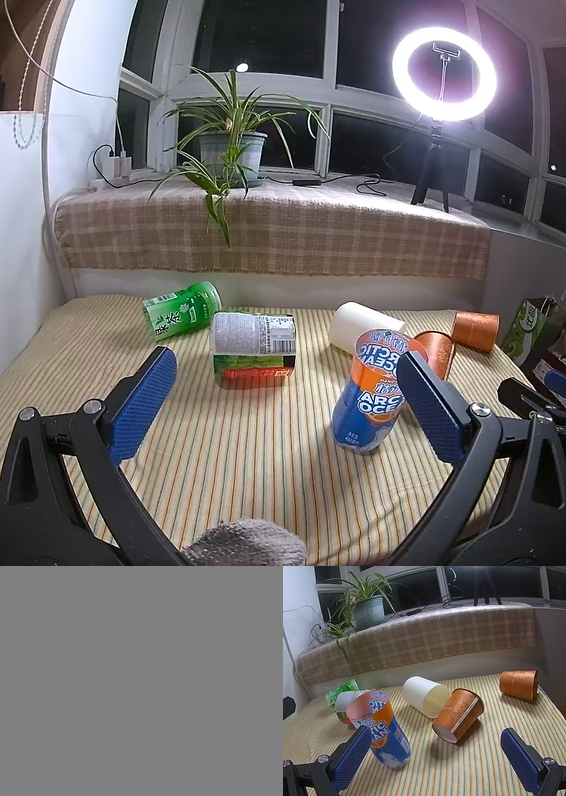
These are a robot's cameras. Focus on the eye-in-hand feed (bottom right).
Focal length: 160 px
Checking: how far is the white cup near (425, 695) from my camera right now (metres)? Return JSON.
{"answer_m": 0.300}
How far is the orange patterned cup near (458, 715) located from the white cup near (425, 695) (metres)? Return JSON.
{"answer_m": 0.080}
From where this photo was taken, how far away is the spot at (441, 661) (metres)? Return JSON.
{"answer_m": 0.469}
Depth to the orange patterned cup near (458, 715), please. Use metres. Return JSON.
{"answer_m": 0.248}
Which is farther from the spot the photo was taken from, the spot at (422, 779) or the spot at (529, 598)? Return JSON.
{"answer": "spot at (529, 598)"}
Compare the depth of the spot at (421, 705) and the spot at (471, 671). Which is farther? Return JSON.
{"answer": "spot at (471, 671)"}
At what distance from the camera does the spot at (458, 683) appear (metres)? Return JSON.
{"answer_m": 0.441}
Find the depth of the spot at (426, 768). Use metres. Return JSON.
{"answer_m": 0.227}
